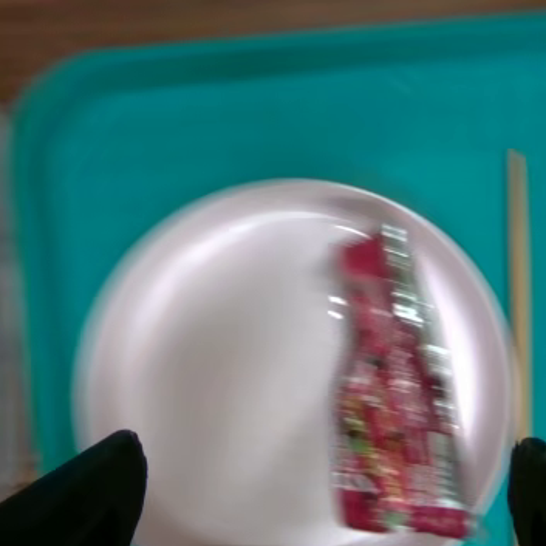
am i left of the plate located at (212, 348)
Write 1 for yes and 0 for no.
0

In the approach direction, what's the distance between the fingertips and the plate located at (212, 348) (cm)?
12.7

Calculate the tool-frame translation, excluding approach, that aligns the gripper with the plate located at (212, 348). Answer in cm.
left 5.4, then down 6.1

